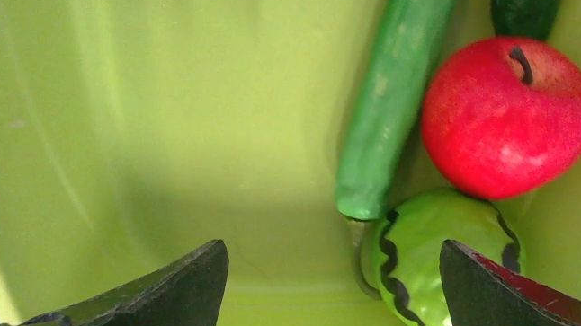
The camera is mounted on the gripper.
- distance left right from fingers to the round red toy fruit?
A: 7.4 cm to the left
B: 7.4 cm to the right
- B
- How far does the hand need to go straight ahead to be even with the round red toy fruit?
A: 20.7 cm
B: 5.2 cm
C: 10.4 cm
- B
